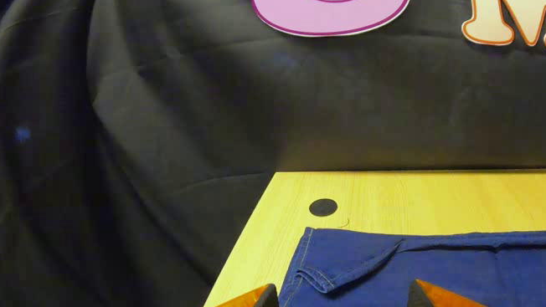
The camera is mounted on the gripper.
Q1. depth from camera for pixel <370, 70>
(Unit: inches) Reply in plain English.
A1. About 16.8 inches from the camera.

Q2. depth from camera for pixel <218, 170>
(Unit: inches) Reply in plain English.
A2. About 26.0 inches from the camera.

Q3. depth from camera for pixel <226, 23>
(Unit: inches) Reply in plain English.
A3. About 17.6 inches from the camera.

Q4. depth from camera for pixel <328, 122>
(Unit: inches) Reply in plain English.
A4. About 20.3 inches from the camera.

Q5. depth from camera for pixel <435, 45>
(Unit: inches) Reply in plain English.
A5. About 14.2 inches from the camera.

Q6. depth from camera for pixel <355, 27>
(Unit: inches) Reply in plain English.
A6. About 15.3 inches from the camera.

